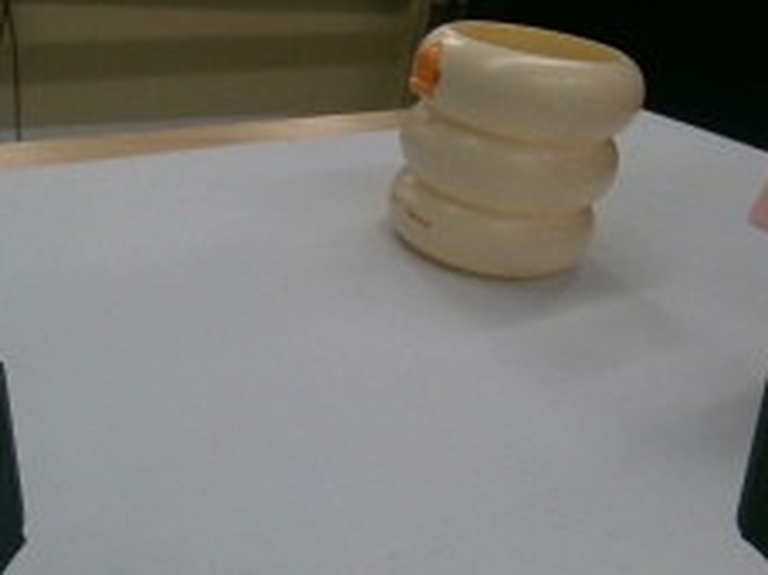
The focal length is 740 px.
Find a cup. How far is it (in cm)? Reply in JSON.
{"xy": [512, 147], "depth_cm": 31.5}
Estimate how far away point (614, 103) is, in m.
0.306
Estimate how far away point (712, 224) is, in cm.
44.9
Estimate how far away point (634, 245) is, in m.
0.410
